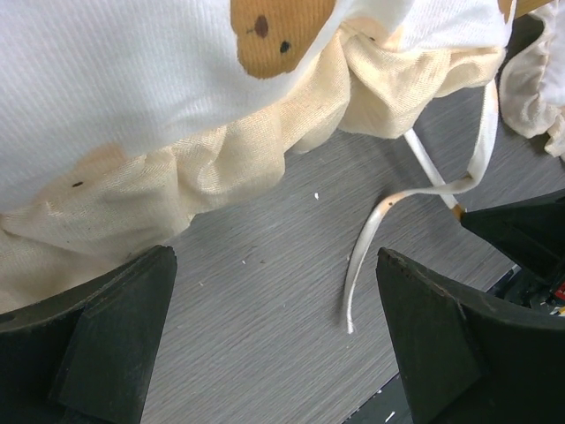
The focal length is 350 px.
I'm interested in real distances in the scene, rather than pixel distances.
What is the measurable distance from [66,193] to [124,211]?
0.058 ft

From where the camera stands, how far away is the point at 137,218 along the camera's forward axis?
0.12 m

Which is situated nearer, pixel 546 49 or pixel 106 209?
pixel 106 209

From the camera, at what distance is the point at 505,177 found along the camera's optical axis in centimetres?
39.5

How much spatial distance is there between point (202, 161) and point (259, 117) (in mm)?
25

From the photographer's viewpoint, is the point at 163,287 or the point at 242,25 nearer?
the point at 242,25

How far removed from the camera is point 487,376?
0.07m

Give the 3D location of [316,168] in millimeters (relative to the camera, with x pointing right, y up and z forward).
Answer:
(27, 38, 286)

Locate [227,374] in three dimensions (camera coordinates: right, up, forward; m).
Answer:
(-0.041, -0.118, 0.254)

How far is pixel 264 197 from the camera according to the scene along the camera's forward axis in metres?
0.27

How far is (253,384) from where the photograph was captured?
0.26 metres

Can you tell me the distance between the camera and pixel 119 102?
8.8cm

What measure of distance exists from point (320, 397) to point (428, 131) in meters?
0.27

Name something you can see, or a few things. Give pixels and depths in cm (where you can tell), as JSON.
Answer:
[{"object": "loose white tie ribbon", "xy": [363, 241]}, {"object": "ruffled cushion hem", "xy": [265, 132], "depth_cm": 12.6}]

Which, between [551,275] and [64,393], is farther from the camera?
[551,275]

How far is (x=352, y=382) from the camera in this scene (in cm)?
30.5

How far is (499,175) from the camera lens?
0.39 meters

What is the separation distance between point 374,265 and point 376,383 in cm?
11.0
